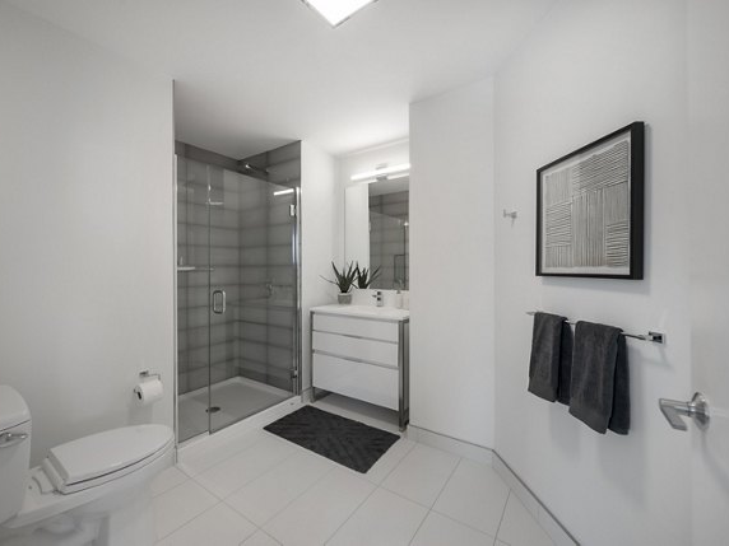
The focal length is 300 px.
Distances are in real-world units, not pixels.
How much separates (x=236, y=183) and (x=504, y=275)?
2.36 meters

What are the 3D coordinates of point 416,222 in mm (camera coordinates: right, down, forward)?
(376, -370, 2176)

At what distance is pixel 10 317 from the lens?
1.34 metres

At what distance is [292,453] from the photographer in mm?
2068

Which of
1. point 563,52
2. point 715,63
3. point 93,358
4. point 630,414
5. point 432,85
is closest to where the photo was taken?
point 715,63

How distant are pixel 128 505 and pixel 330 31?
240 cm

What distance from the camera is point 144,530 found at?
1.27 m

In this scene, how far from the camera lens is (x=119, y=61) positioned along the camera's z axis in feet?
5.49

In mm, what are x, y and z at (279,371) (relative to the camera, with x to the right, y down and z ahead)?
(-826, 957, 2906)

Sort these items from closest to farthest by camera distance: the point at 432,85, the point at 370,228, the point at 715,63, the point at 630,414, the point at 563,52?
the point at 715,63, the point at 630,414, the point at 563,52, the point at 432,85, the point at 370,228

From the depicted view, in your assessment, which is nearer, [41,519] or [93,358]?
[41,519]

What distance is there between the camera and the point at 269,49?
5.46 ft

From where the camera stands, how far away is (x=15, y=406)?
3.47 ft

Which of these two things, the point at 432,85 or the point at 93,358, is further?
the point at 432,85

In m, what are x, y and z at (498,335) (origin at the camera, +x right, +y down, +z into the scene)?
(0.83, 0.39, 1.85)

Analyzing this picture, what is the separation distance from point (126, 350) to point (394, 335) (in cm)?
171

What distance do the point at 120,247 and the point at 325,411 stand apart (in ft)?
6.55

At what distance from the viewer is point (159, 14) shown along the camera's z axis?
143 cm

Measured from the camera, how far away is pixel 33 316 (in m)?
1.40

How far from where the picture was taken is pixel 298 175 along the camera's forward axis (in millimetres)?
2873

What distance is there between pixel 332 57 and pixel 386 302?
196 centimetres

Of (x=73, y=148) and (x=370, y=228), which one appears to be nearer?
(x=73, y=148)

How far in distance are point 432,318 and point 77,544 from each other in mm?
2017
